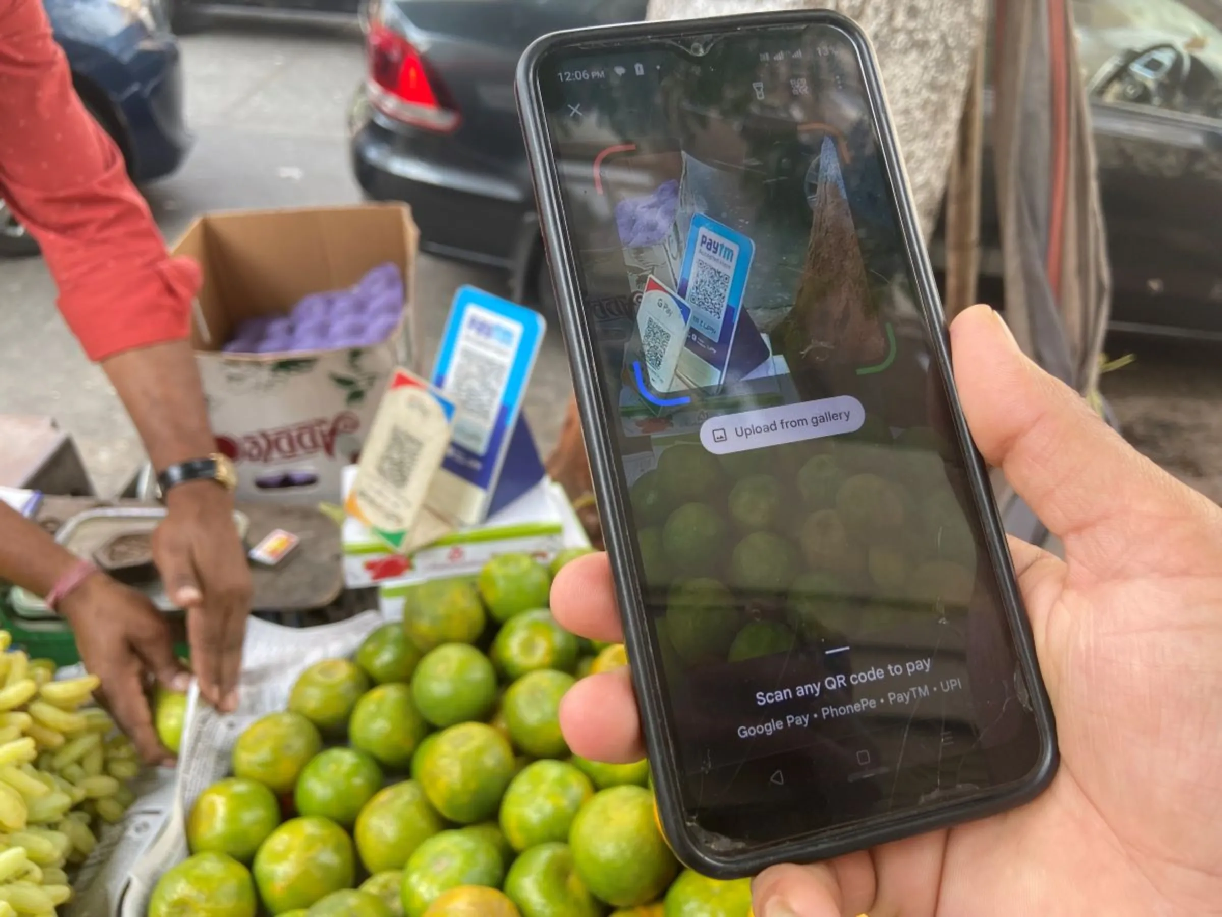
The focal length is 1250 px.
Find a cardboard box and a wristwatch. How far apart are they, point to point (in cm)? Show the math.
Cardboard box: pixel (308, 383), depth ≈ 124.7 cm
Wristwatch: pixel (198, 474), depth ≈ 106.7 cm
Offset in the image plane ≈ 10.2 cm
Depth offset = 124.7 - 106.7 = 18.0 cm
Distance = √(offset in the image plane² + depth offset²) = √(10.2² + 18.0²) = 20.7 cm
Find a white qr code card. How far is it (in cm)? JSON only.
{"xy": [402, 461], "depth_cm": 103.0}
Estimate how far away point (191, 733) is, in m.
0.94
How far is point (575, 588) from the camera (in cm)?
78.5
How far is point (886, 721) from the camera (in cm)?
73.0
